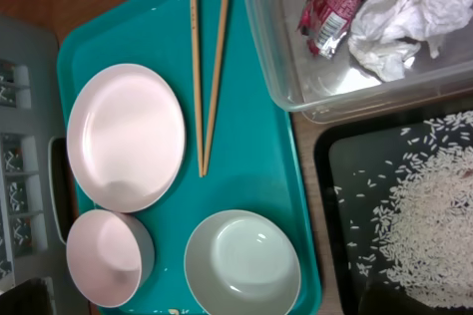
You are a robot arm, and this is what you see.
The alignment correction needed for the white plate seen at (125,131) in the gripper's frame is 4.2 inches left and 2.0 inches down.
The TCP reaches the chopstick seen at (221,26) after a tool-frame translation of 0.7 inches right, 3.0 inches up and 12.7 inches forward.
